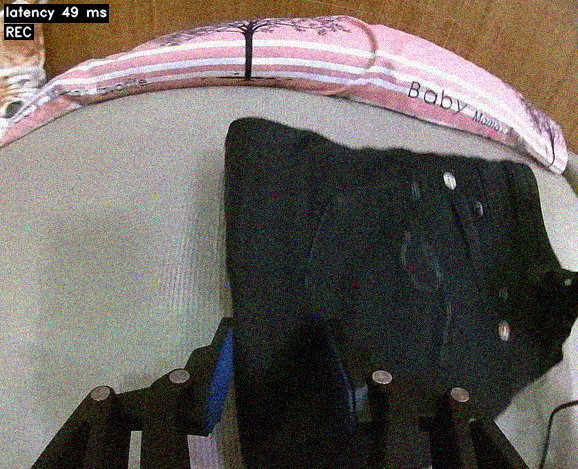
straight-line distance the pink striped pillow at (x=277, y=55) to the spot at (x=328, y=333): 11.0 inches
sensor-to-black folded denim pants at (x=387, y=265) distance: 5.4 inches
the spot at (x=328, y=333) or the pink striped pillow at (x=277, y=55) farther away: The pink striped pillow at (x=277, y=55)
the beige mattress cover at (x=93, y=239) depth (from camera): 6.2 inches
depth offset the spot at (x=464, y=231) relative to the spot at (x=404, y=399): 3.5 inches
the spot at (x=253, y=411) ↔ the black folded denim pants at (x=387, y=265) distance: 3.9 inches
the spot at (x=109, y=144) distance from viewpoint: 8.4 inches
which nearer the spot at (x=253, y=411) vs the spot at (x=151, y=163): The spot at (x=253, y=411)
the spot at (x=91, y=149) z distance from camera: 8.2 inches
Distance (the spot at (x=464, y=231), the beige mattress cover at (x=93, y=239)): 10.0 inches
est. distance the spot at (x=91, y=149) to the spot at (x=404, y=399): 12.0 inches
